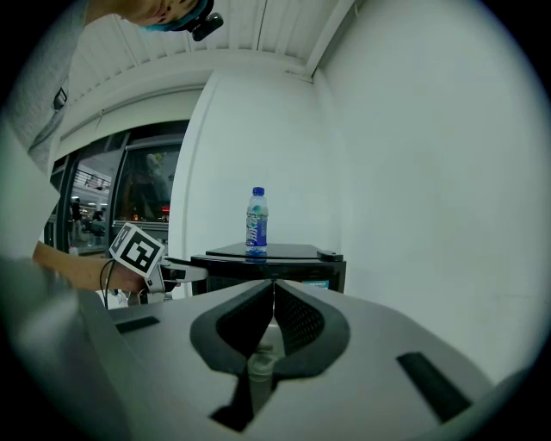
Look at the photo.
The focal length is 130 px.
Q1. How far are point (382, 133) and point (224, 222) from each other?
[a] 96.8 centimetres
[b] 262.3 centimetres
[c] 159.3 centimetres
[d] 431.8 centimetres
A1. a

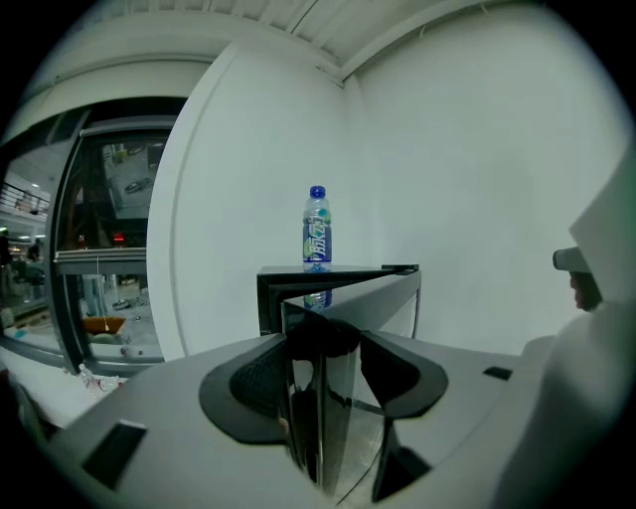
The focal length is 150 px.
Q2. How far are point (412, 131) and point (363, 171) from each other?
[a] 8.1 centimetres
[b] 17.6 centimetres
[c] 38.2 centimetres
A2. c

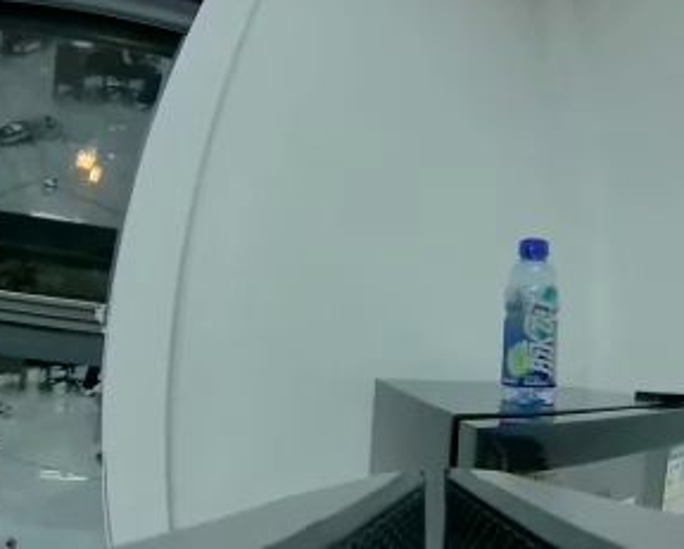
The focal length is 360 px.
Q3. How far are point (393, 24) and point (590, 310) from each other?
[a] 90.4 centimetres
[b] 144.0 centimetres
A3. a

